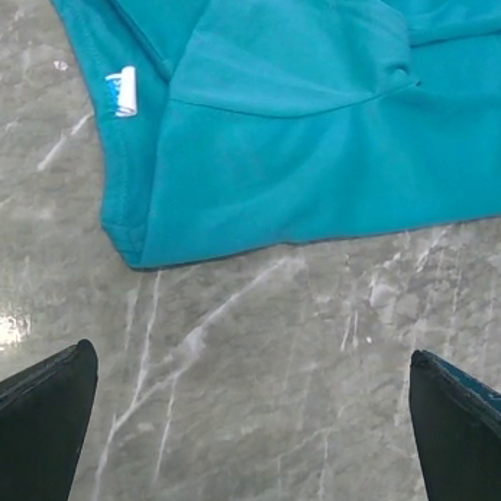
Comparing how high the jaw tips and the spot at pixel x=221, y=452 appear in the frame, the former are higher.
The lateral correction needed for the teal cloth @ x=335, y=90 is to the right.
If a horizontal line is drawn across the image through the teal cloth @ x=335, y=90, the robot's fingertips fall below it.
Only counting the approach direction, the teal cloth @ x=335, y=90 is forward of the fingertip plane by 0.273 m.
